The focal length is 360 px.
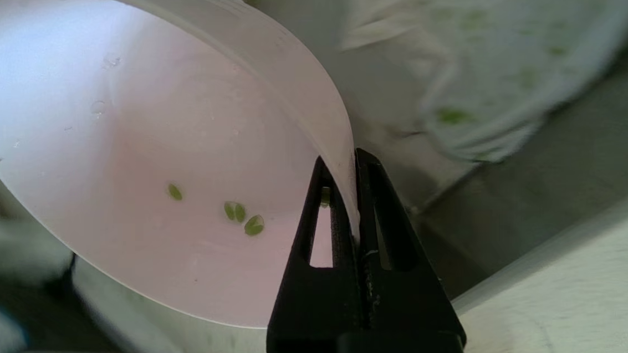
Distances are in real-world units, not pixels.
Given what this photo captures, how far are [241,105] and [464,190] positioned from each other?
0.401 meters

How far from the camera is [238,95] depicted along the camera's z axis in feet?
0.479

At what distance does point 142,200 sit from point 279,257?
0.217 ft

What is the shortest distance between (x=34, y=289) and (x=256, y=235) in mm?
441

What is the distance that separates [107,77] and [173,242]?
2.93 inches

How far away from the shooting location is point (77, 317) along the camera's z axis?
0.457m

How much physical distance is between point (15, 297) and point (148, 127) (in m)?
0.438

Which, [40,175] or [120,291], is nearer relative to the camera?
[40,175]

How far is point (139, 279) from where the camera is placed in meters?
0.148

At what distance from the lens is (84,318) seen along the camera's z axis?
0.460 m

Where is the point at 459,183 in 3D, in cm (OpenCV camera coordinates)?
(19.4, 0.9, 47.7)

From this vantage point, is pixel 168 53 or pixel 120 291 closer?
pixel 168 53

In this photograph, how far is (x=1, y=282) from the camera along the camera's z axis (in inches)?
17.23

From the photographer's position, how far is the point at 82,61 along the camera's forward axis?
12.4 centimetres

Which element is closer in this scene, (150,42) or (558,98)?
(150,42)

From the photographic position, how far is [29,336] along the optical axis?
0.411 metres

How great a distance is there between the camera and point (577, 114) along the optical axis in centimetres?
38.9

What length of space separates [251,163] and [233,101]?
3.0 cm

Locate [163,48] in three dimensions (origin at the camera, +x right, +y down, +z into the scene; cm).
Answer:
(-5.6, -4.8, 13.3)

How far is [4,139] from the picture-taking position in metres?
0.118

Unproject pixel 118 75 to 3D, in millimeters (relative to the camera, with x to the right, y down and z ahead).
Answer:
(-75, -39, 137)
